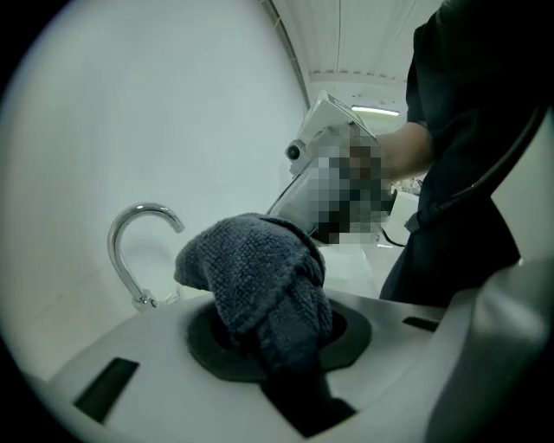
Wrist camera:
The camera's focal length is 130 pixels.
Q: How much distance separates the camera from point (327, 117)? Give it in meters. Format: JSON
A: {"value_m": 0.101}
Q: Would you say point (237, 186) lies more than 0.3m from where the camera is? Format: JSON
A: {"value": true}
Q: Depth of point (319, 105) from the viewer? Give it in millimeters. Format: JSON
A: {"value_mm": 96}
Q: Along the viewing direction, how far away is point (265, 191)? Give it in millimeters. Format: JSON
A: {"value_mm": 804}
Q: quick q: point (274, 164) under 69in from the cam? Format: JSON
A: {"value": true}
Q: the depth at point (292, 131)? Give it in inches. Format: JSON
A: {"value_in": 52.7}
